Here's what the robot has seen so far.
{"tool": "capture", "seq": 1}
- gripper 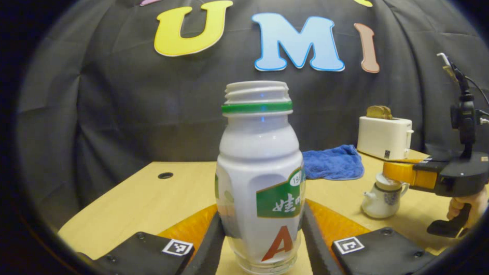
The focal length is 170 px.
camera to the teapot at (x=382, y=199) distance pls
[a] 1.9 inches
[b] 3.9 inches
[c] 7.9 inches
[c]

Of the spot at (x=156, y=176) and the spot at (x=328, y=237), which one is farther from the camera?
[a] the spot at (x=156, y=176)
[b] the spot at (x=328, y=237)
[a]

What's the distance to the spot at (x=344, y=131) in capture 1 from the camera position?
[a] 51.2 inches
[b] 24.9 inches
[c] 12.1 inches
[b]

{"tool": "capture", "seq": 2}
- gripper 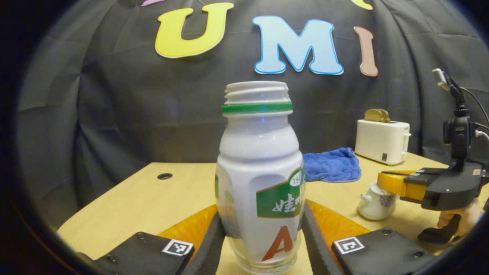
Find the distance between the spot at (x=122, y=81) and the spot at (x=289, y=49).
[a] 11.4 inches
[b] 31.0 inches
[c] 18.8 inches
[b]

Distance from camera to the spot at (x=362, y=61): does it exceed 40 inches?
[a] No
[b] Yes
[a]

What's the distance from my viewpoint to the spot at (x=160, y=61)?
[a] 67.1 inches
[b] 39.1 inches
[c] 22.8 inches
[c]

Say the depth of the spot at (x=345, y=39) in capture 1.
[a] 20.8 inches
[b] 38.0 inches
[a]

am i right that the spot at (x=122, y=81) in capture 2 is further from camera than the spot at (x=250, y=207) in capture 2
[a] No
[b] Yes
[b]

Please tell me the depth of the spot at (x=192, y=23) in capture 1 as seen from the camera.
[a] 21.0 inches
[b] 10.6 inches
[a]

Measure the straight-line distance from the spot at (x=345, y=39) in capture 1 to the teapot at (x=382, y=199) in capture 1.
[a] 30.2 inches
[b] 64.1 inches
[a]

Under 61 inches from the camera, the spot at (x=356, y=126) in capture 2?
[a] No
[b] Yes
[b]

